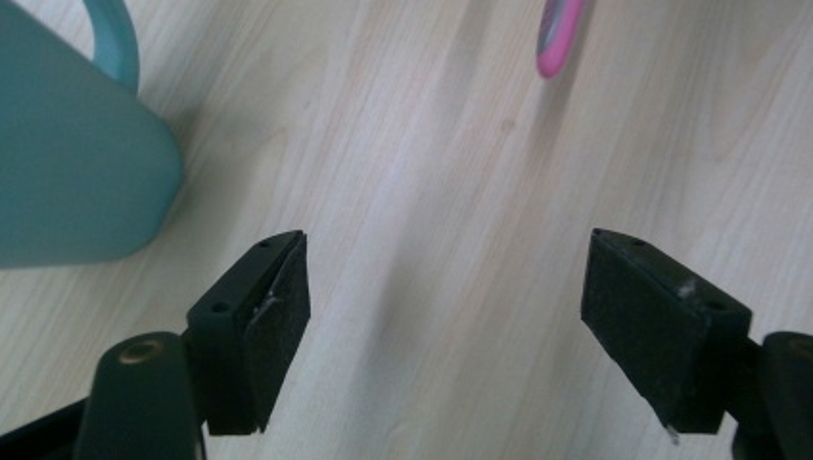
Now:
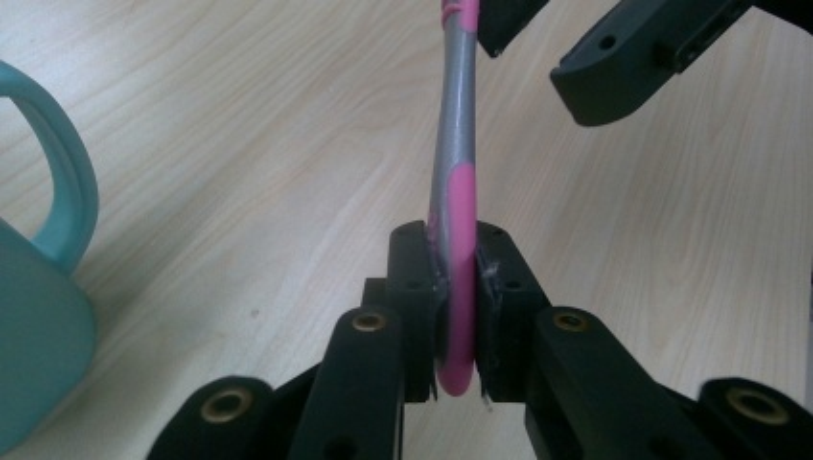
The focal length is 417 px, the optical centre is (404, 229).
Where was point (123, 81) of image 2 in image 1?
out of view
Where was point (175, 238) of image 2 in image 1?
[215, 50]
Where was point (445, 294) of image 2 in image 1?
moved
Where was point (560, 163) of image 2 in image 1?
out of view
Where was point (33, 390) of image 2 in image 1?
[144, 186]
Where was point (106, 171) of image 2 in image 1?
[132, 0]
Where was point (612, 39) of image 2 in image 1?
moved
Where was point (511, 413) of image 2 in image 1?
[575, 151]
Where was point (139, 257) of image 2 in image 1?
[190, 75]
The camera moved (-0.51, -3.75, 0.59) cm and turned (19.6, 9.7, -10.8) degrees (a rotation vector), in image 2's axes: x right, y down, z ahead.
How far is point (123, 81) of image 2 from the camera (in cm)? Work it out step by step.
Match in image 1: out of view, so can't triangulate
Depth by eye ≈ 21.4 cm
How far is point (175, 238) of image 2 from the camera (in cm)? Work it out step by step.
Match in image 1: (215, 50)
Lens distortion: small
Corrected for the turn = (215, 50) rotated by (-19.6, -9.7, 10.8) degrees = (171, 157)
Parallax in y = 157 − 238 = -81 px
Pixels from centre = 157 − 229 = -72 px
Depth = (focal length × move down − pixels from centre × move ahead) ÷ parallax = (417 × (-3.75) − (-72) × 0.59) ÷ (-81) = (-1563.75 − (-42.48)) ÷ (-81) = -1521.27 ÷ (-81) = 18.8 cm
